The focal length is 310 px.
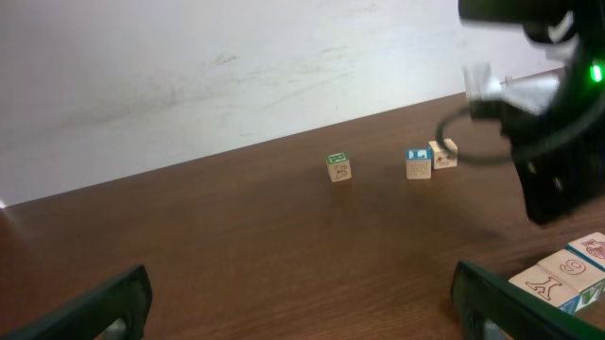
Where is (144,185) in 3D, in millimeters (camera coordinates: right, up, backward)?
(-300, -28, -575)

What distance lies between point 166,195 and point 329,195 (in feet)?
0.941

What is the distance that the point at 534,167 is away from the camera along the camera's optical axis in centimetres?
24.3

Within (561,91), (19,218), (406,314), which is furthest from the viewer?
(19,218)

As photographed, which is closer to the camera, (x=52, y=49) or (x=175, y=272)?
(x=175, y=272)

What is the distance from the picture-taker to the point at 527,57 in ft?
2.057

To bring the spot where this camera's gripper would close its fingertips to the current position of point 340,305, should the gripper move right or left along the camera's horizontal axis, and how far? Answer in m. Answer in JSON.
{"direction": "right", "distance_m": 0.034}

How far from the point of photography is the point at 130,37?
19.91 inches

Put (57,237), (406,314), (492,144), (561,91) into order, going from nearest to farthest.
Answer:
(561,91), (406,314), (492,144), (57,237)

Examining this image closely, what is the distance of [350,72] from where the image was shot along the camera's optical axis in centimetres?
58.8

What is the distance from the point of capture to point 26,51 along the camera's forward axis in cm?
49.3

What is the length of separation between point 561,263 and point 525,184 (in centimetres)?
6.5

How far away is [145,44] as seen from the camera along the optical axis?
514mm

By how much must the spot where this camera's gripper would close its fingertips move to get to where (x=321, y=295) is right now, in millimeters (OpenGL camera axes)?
(18, -83, -193)

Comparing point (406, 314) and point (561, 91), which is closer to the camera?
point (561, 91)

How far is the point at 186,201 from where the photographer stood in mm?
490

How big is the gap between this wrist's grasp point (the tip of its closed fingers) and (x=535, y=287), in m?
0.215

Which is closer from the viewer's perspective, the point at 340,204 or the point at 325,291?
the point at 325,291

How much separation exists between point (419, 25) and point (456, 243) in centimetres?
43.3

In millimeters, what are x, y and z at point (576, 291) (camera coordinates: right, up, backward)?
(189, -83, -210)

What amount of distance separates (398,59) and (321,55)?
15.1 centimetres

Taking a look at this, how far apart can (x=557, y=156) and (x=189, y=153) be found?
0.575m

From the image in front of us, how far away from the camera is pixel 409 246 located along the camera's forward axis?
0.316 meters

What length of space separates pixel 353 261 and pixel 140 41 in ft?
1.609

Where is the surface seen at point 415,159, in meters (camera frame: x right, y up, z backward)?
(0.147, 0.016, -0.404)

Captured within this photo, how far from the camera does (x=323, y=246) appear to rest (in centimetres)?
34.4

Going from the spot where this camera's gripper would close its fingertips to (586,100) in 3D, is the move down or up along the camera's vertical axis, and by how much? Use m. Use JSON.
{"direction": "up", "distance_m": 0.079}
